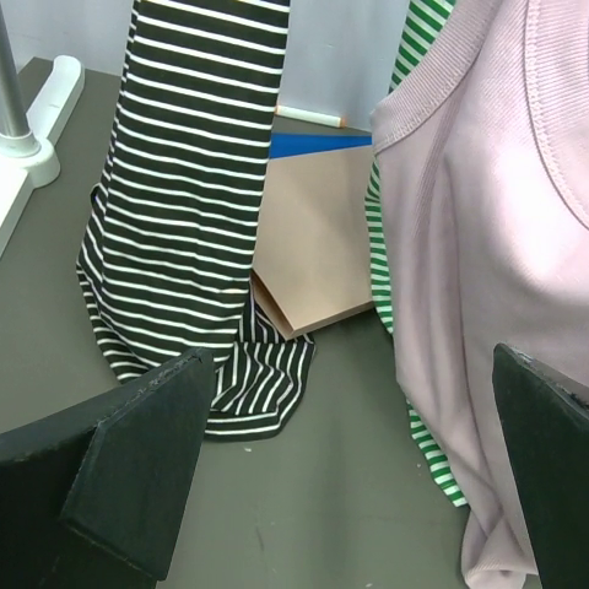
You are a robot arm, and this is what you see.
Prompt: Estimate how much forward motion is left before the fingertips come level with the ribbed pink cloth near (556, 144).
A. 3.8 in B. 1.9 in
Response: A

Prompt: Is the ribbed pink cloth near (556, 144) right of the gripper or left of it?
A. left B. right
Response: B

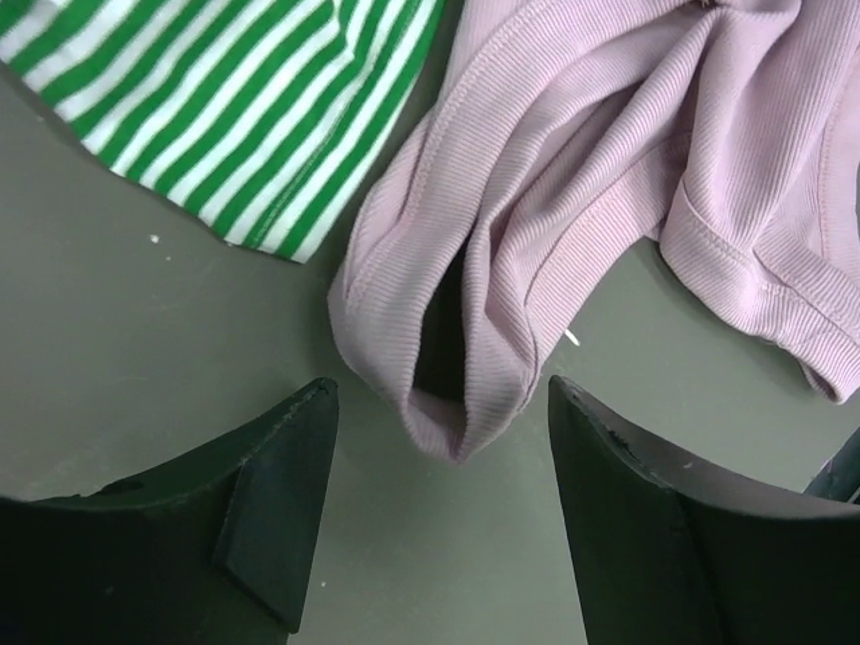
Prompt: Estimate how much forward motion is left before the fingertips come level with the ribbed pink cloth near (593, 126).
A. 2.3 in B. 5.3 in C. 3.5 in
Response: C

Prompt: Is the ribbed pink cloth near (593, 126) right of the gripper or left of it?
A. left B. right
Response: B

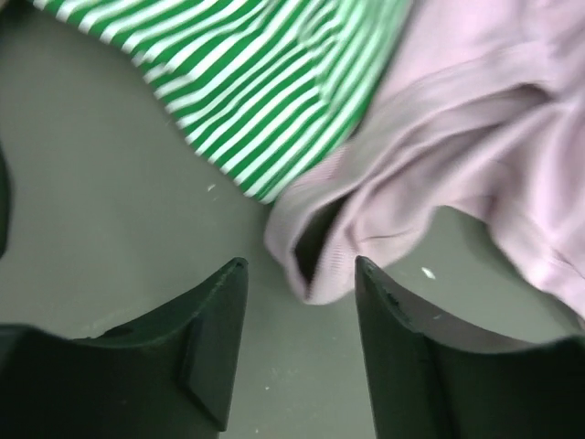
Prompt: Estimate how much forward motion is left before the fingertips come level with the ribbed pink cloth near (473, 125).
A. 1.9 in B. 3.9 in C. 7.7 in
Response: B

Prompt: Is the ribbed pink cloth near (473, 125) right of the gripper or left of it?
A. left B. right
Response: B

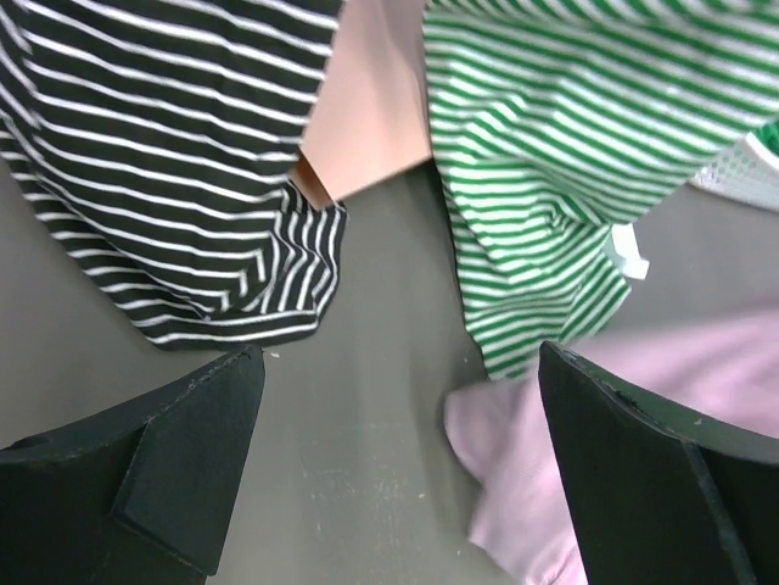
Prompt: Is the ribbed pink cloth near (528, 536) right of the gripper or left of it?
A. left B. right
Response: B

